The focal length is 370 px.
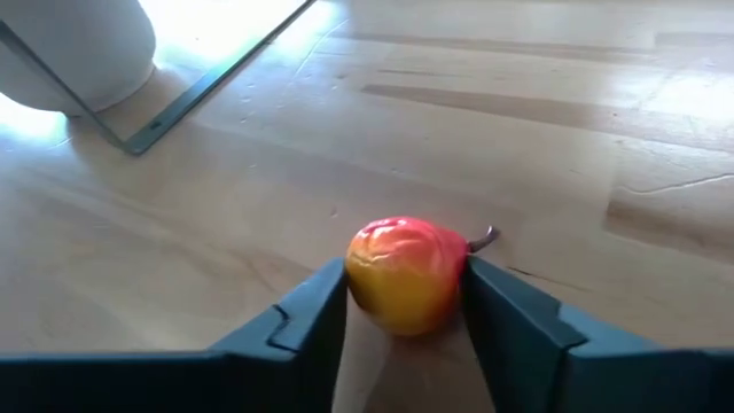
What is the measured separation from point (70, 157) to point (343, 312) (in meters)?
0.19

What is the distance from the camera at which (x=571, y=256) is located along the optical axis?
0.11 meters

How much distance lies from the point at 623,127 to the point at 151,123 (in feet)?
0.72

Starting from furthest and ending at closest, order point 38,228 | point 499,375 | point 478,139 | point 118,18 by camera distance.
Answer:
1. point 118,18
2. point 38,228
3. point 478,139
4. point 499,375

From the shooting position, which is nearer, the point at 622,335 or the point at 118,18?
the point at 622,335

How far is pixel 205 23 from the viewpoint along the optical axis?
26.7cm

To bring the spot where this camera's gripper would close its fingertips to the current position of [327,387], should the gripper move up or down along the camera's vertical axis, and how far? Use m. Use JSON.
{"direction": "down", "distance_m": 0.021}

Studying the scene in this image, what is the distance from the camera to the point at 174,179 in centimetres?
16.7

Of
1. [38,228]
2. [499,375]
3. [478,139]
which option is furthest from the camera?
[38,228]

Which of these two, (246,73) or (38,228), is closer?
(38,228)

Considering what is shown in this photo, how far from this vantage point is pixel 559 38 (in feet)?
0.56

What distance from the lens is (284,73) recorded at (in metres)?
0.20

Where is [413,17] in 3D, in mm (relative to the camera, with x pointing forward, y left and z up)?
(209, -22, 106)

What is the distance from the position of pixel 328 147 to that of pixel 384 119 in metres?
0.03

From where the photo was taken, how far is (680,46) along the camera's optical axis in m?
0.15

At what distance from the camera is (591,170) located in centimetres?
12.4

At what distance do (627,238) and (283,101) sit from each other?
6.15 inches

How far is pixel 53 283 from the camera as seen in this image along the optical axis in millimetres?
145

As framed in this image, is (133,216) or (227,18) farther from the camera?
(227,18)

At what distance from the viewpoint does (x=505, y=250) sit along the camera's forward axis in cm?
11.3

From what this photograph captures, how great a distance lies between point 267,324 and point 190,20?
0.948 feet

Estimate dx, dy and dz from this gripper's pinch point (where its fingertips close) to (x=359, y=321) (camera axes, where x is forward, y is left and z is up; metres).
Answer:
(0.000, 0.015, -0.016)

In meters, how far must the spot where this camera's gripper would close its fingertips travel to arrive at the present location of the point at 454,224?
0.02

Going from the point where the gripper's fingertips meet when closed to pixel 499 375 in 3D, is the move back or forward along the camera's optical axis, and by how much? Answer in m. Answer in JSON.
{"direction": "back", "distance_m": 0.027}

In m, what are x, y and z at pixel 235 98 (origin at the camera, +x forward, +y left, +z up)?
(0.198, 0.074, 0.058)

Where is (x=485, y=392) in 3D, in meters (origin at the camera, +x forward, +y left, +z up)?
(0.092, -0.028, -0.047)

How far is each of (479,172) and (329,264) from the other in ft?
0.22
